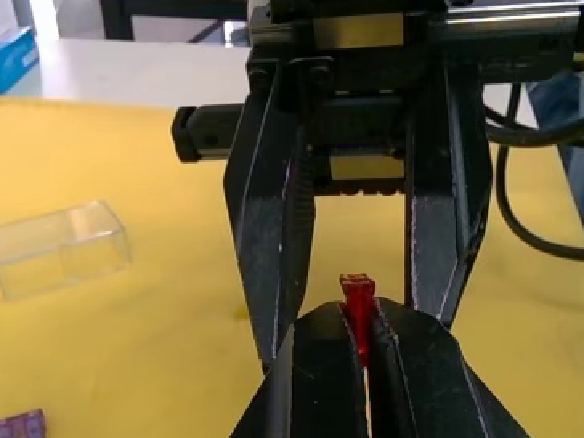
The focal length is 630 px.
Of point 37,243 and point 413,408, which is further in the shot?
point 37,243

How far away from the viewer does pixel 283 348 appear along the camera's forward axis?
7.8cm

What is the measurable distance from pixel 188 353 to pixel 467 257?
0.179m

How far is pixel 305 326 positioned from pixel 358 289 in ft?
0.051

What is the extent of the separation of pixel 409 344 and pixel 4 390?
22.7cm

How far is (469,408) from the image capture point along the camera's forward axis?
6.6 centimetres

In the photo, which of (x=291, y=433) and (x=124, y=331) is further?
(x=124, y=331)

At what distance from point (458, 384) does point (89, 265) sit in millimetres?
285

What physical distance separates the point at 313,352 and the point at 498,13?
10.1 cm

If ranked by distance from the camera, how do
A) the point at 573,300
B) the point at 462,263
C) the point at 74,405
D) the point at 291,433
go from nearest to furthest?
1. the point at 291,433
2. the point at 462,263
3. the point at 74,405
4. the point at 573,300

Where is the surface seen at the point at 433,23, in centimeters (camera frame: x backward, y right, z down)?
(-14.6, 3.2, -4.4)

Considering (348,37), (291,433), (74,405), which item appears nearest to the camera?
(291,433)

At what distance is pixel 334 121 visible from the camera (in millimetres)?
159

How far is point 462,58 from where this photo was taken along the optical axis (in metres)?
0.149

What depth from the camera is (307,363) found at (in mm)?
73

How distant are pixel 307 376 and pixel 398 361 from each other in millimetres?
11

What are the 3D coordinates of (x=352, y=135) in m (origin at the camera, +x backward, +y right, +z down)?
(-0.162, 0.015, -0.021)

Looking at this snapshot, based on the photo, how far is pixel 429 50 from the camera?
0.149 meters

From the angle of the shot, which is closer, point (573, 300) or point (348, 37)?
point (348, 37)

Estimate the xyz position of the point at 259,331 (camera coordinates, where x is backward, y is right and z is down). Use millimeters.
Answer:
(-122, -7, 22)

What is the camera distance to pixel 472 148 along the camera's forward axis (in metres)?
0.134

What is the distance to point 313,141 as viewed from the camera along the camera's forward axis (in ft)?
0.539

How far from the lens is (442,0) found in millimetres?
143
